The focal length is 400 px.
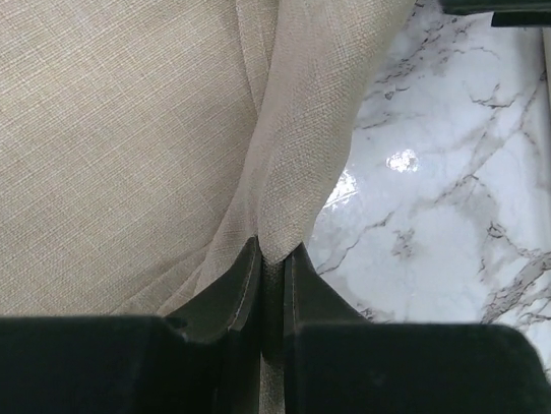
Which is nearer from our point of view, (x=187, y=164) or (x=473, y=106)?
(x=187, y=164)

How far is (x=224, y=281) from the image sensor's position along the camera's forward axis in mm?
102

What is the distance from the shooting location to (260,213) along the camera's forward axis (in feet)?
0.408

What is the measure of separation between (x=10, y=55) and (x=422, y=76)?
6.56 inches

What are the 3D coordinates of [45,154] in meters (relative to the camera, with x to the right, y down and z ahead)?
(-0.081, -0.019, 0.142)

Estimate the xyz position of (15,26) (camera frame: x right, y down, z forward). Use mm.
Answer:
(-86, -60, 133)

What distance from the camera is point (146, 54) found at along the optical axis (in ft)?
0.482

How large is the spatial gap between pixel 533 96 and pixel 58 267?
0.243 m

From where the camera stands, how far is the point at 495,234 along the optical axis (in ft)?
0.709

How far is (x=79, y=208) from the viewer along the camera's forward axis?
0.149 meters

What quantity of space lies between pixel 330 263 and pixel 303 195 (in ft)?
0.237

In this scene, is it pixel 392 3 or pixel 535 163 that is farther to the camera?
pixel 535 163

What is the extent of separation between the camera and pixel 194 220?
0.163 metres

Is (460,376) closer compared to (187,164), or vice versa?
(460,376)

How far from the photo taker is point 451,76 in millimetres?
190

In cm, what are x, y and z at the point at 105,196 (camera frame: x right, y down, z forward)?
(-6.3, -0.4, 15.1)

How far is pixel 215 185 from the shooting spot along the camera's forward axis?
6.41 inches

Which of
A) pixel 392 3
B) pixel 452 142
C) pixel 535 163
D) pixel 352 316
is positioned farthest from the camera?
pixel 535 163

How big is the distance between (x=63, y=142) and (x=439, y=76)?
166mm

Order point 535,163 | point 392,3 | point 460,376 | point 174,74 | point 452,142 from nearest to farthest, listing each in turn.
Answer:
point 460,376
point 392,3
point 174,74
point 452,142
point 535,163

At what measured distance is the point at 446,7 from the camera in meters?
0.077

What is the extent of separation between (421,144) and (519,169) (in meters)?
0.070

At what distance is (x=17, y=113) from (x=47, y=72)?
0.017 meters
